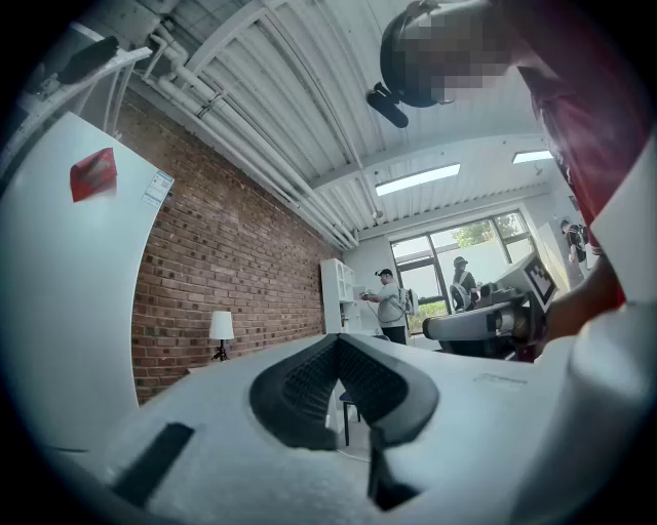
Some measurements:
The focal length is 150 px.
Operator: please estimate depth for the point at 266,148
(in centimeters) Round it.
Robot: 119 cm.
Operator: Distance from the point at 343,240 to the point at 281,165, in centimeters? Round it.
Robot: 198 cm.
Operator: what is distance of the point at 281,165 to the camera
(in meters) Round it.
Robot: 1.40 m.
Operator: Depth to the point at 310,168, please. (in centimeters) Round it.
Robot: 192 cm.
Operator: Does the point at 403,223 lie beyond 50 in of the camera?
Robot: Yes.
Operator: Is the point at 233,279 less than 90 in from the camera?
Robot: Yes.
